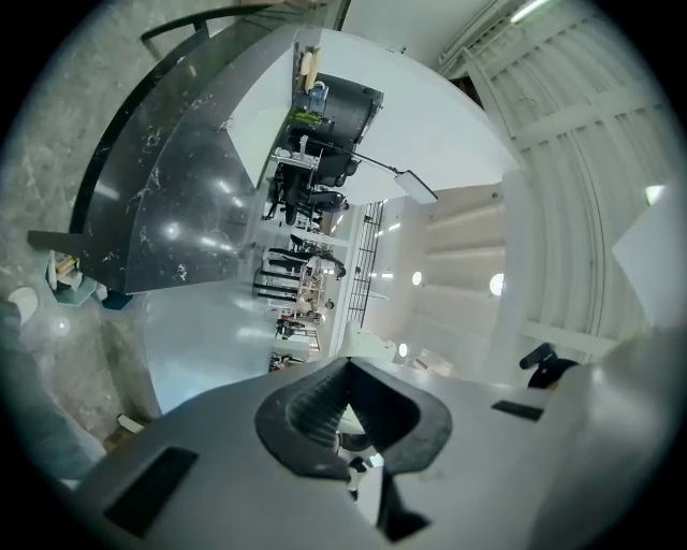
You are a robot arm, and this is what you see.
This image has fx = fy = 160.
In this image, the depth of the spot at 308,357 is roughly 668.2 cm.
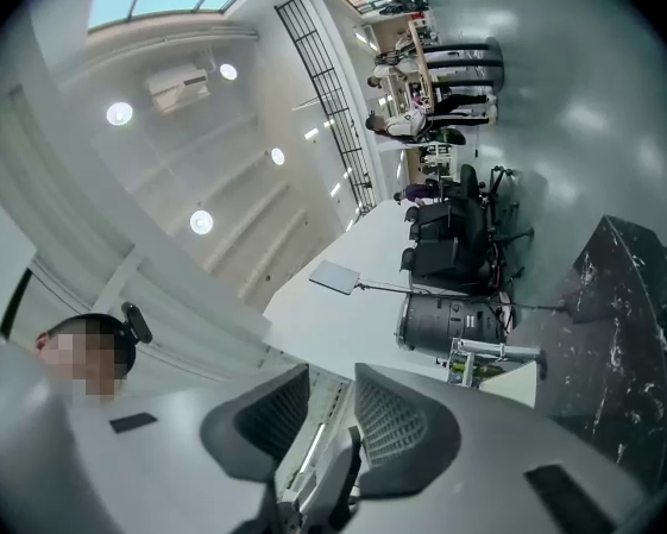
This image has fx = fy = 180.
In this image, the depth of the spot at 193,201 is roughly 378.4 cm.
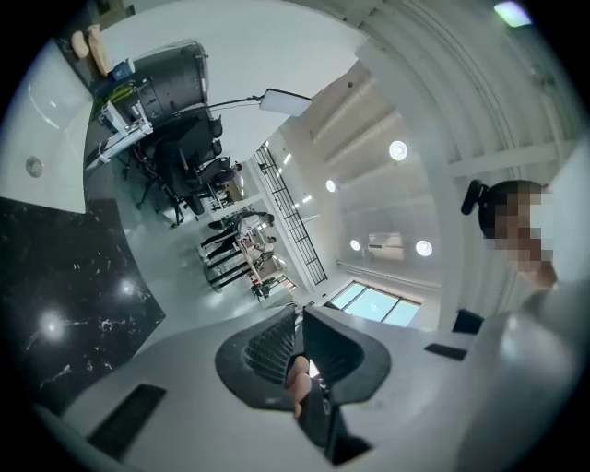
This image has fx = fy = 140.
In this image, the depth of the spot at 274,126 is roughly 280.5 cm.
